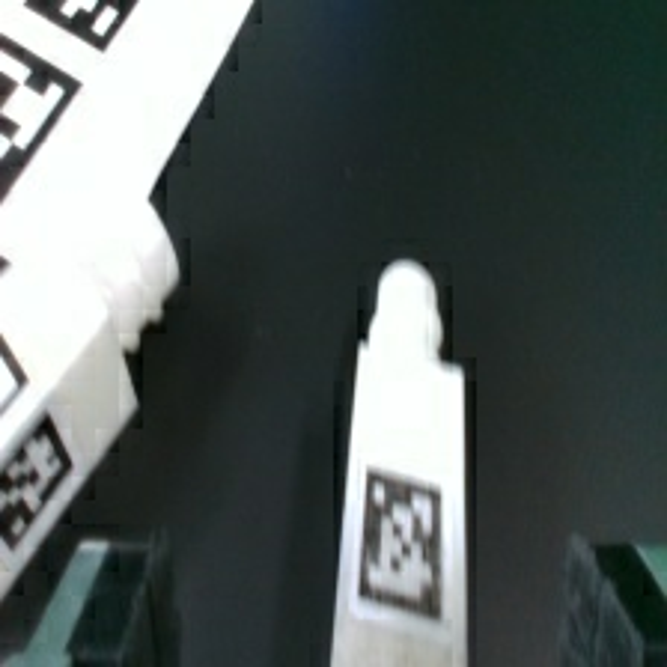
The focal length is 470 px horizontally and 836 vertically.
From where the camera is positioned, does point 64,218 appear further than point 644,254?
No

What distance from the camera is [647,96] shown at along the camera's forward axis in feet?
0.787

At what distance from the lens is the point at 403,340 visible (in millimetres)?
145

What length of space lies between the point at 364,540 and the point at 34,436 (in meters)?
0.089

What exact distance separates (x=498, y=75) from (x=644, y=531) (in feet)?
0.445

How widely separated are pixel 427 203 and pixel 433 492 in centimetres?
9.7

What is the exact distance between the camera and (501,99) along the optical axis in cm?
23.0

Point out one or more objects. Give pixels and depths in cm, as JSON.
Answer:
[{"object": "leg", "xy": [409, 418], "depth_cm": 13.0}]

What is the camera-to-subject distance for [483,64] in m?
0.238

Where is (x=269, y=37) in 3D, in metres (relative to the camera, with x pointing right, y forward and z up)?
(-0.034, 0.231, 0.080)

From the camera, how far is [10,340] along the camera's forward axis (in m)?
0.128

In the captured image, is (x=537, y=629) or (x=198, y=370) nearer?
(x=537, y=629)

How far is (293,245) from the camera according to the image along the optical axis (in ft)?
0.619

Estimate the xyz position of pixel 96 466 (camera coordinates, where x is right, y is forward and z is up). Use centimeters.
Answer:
(-7.7, 15.1, -2.5)

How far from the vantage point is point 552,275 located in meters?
0.194

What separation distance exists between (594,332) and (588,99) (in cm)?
8.4

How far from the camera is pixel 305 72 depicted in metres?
0.225

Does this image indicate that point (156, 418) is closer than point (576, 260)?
Yes
